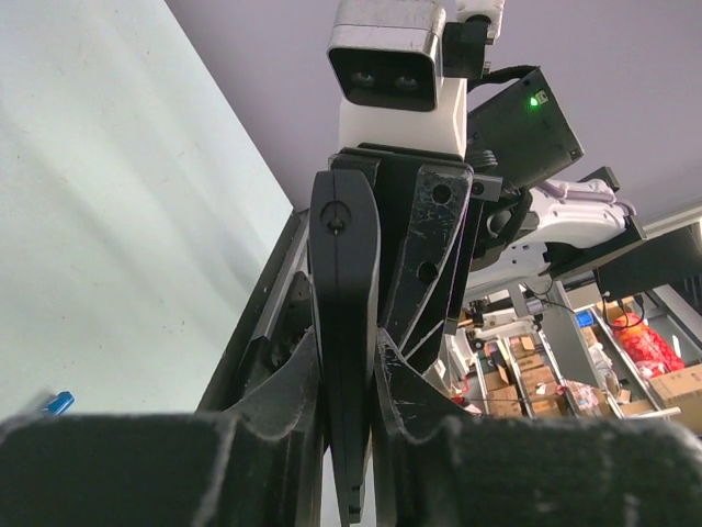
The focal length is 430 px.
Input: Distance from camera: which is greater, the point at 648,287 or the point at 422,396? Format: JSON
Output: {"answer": "point at 648,287"}
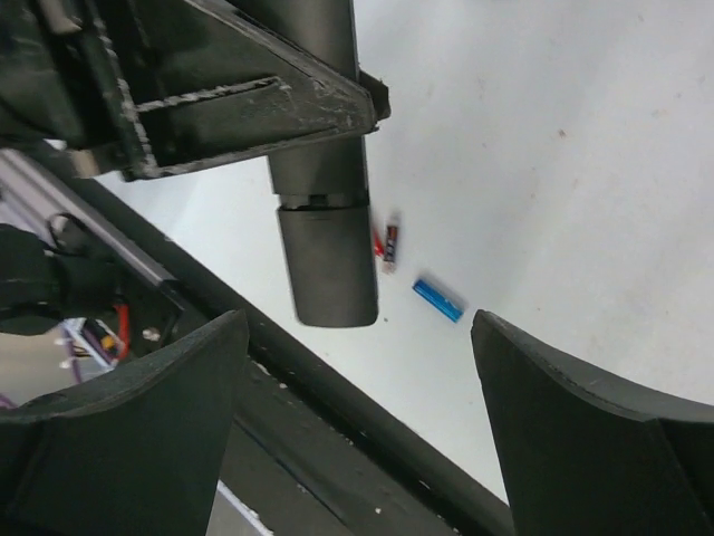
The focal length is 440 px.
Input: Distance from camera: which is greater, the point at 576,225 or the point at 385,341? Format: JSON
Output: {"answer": "point at 385,341"}
